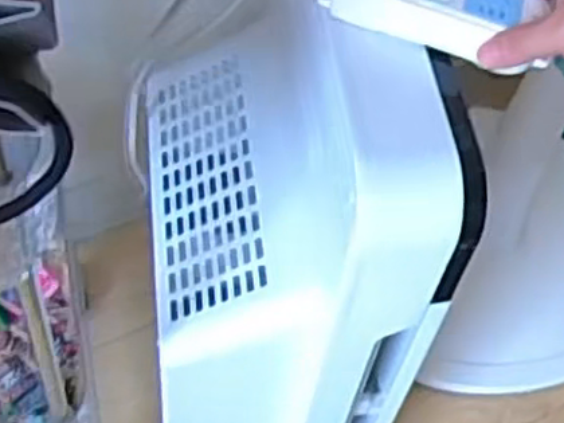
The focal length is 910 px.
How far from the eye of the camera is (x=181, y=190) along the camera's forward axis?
0.70m

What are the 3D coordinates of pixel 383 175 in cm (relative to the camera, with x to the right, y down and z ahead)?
(5.6, -2.0, 49.7)

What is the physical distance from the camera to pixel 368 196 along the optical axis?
0.50 m

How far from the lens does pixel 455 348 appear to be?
1010 mm

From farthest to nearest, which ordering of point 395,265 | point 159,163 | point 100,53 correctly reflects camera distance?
point 100,53, point 159,163, point 395,265

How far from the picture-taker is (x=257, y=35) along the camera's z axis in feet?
2.40

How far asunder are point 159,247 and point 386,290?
0.691 feet

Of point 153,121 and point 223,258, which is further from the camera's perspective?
point 153,121

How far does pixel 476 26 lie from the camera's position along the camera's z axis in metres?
0.52

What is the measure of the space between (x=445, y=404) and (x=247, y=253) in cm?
46.8

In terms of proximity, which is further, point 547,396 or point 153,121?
point 547,396

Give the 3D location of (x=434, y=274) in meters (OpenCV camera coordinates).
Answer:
(0.090, 0.037, 0.535)

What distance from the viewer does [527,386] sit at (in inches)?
40.23

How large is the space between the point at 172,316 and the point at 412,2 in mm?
278

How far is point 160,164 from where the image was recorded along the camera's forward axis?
0.73m

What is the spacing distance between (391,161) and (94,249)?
650mm

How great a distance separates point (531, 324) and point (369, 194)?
616 mm

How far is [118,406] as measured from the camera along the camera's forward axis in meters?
0.99

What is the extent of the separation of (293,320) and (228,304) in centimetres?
4.6

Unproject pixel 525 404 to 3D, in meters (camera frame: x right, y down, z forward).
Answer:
(0.277, 0.220, 1.033)

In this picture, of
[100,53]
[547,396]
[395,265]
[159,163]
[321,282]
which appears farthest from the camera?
[547,396]

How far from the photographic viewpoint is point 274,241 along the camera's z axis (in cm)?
63.5

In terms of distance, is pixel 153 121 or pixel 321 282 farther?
pixel 153 121
